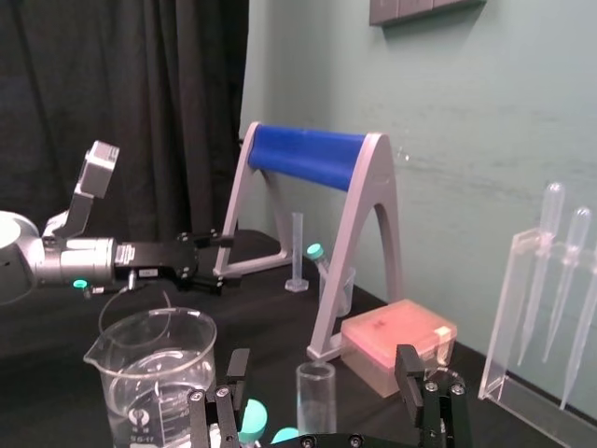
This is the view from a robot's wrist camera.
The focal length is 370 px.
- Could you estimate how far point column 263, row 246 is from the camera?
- 824 mm.
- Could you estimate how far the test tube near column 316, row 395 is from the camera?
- 180 mm.
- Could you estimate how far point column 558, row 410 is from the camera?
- 377 mm.
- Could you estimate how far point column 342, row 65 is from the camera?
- 966 mm.
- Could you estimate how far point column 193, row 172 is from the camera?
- 963 mm.
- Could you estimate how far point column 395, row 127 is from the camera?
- 858 mm.
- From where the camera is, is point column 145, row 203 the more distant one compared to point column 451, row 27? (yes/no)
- Yes.
